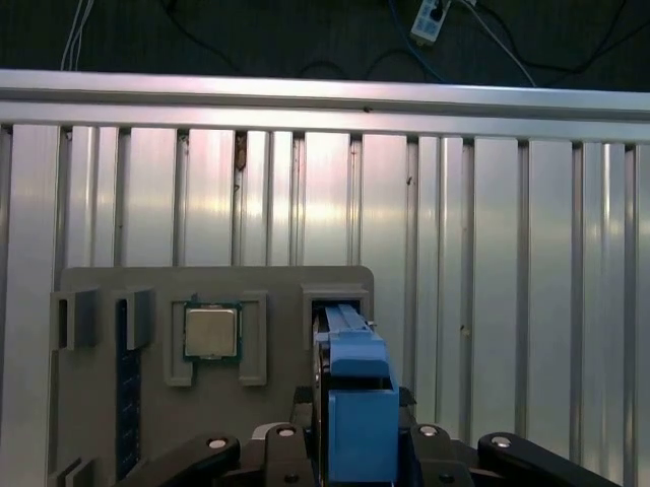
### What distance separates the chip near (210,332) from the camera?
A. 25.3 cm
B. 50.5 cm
A

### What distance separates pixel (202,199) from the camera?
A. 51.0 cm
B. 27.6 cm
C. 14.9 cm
B

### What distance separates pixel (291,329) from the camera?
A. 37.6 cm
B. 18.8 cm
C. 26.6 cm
C

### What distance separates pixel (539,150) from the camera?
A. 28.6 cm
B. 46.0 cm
A

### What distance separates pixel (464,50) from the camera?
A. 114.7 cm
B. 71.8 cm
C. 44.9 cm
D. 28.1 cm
A

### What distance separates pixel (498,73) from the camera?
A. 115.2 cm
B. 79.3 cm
A

